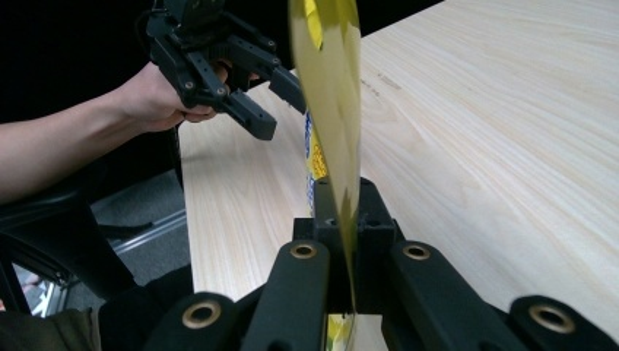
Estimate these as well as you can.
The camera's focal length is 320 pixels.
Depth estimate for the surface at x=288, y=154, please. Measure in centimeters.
36.7 centimeters
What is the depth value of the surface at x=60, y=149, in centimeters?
35.0 centimeters
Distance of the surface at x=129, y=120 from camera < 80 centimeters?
Yes
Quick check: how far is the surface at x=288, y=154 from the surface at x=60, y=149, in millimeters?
253 millimeters
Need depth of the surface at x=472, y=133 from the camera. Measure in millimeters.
310 millimeters
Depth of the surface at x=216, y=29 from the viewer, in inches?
10.6 inches
